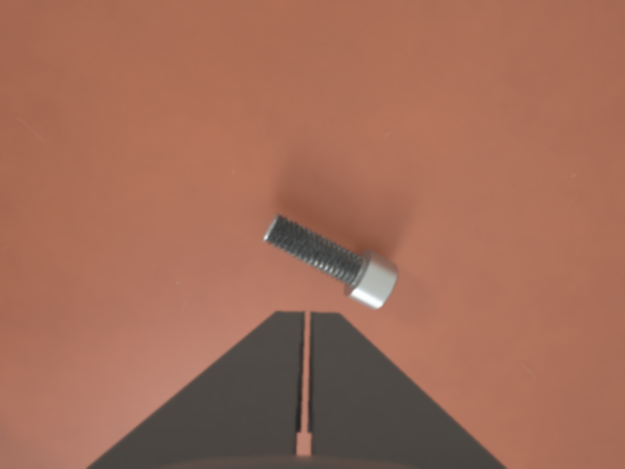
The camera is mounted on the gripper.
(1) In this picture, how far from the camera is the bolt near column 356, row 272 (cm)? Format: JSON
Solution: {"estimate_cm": 21.4}
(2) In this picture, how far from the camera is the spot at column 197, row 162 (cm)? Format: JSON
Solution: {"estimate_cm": 21.5}
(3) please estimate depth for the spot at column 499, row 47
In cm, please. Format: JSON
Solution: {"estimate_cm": 19.3}
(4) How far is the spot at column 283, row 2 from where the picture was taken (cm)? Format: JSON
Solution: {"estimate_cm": 18.9}
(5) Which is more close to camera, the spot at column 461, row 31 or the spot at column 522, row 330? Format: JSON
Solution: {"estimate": "spot at column 461, row 31"}
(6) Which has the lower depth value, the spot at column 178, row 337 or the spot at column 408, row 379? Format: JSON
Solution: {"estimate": "spot at column 408, row 379"}
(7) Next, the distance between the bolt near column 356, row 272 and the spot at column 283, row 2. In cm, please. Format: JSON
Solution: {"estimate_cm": 11.8}
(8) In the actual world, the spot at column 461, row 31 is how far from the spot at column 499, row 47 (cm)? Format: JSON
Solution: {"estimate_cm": 1.7}
